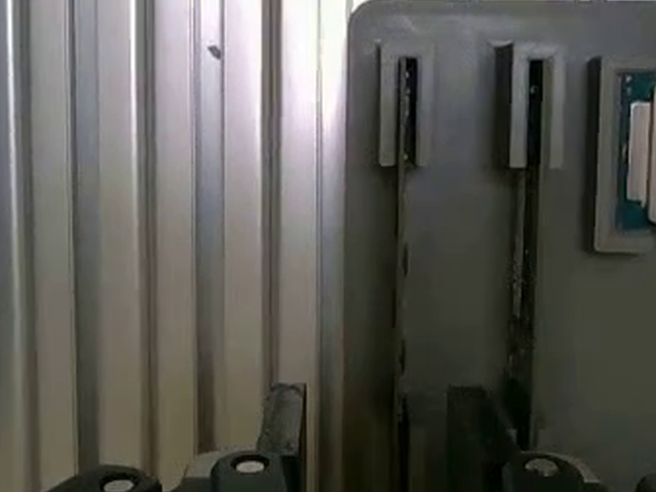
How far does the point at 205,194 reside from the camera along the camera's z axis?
0.824 ft

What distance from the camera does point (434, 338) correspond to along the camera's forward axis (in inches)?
9.66

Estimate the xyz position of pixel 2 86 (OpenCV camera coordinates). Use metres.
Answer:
(-0.106, -0.052, 0.244)

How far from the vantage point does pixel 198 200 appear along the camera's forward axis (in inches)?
9.89

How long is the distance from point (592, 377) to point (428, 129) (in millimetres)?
97

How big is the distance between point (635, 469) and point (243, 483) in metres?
0.187

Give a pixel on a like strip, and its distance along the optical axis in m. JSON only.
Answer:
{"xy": [528, 262], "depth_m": 0.229}

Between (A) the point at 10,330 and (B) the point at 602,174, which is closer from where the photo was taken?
(B) the point at 602,174

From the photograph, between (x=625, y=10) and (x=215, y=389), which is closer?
(x=625, y=10)

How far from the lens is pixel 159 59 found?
24.3 centimetres

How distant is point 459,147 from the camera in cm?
23.6

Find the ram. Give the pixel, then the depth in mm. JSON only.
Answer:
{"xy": [403, 284], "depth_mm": 240}

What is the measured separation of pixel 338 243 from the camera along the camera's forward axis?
0.252 meters

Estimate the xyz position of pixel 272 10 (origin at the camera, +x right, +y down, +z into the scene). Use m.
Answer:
(-0.018, -0.075, 0.240)

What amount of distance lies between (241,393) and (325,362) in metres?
0.030

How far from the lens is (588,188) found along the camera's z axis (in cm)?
23.6

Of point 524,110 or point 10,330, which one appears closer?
point 524,110

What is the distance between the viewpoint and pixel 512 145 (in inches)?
8.44

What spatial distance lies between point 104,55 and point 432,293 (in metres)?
0.129

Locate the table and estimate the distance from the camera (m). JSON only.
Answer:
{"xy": [143, 84], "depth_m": 0.245}
